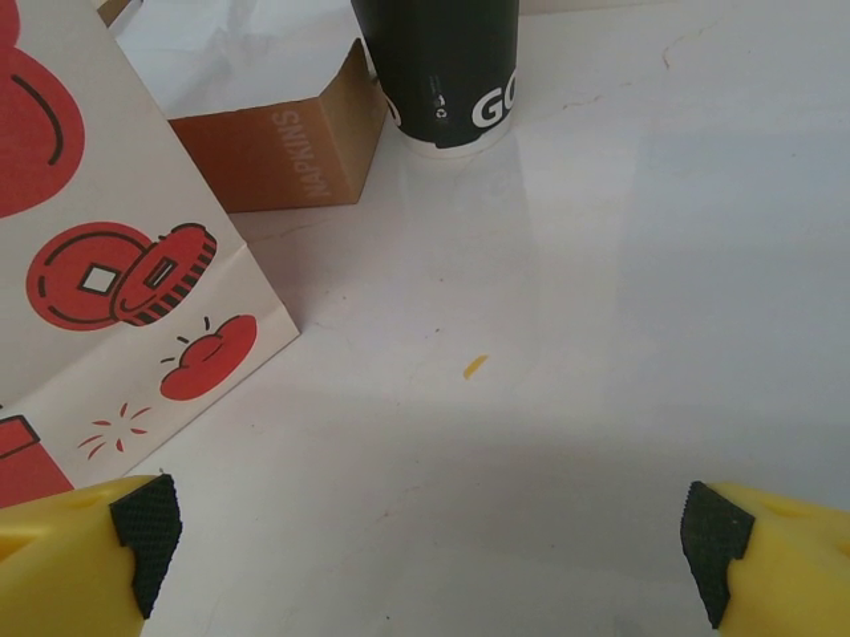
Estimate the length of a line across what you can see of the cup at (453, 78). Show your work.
Real span ≈ 6.9 cm
Edge pixels: (379, 78), (515, 78)
Span in the image = 515 - 379 = 136 px
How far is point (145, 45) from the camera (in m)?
0.329
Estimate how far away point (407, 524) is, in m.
0.160
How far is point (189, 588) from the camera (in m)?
0.160
